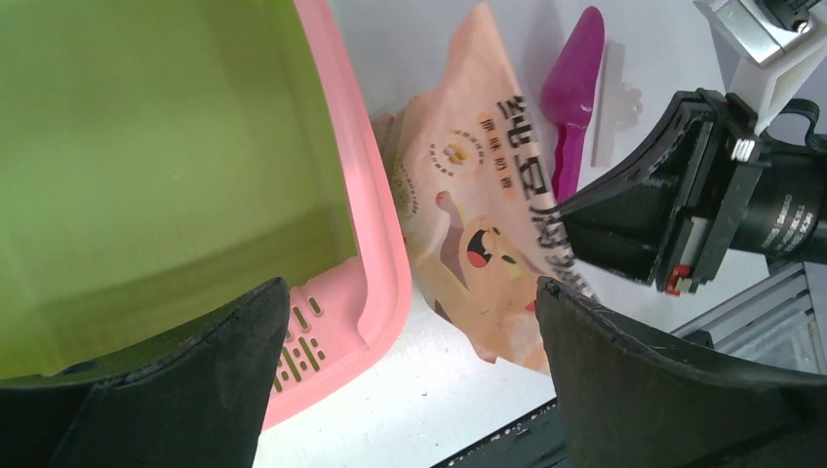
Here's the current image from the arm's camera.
Question: Sliding the magenta plastic scoop at (567, 97) straight sideways out of the frame, which way is the longer trip, right or left?
Answer: left

Question: Nudging the magenta plastic scoop at (567, 97) sideways with fingers on its right side in the camera's view: toward the gripper or away from the gripper?
Answer: toward the gripper

